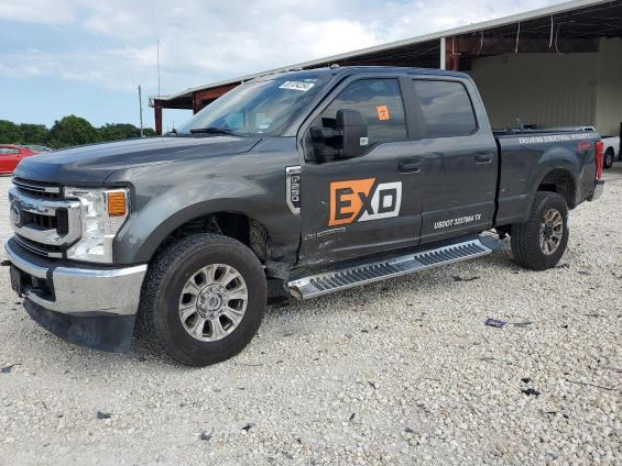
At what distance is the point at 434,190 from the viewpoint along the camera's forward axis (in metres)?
4.68

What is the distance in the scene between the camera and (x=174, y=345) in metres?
3.38

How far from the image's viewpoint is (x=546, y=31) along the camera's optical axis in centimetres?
1986

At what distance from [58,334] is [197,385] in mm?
899

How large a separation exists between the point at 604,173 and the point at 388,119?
15591mm

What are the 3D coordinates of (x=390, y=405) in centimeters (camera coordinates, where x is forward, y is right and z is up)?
(313, 44, -95)

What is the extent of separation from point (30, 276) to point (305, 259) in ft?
5.96

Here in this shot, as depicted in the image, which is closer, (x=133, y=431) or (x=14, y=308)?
(x=133, y=431)

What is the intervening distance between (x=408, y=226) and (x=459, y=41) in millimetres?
15988

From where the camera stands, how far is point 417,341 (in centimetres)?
401

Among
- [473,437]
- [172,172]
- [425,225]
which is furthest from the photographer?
[425,225]

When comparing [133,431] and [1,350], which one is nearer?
[133,431]

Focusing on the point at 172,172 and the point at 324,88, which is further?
the point at 324,88

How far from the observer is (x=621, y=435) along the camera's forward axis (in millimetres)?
2808

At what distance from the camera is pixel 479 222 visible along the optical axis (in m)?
5.19

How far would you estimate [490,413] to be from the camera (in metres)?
3.02

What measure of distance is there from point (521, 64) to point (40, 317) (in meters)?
26.6

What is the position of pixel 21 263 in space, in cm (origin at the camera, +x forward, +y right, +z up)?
(351, -182, -19)

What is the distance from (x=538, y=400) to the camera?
3.15 m

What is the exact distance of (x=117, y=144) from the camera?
3840mm

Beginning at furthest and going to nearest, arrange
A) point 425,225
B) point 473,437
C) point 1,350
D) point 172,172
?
point 425,225, point 1,350, point 172,172, point 473,437

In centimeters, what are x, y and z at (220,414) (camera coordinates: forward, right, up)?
(306, -49, -99)

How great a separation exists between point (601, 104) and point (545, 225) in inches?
812
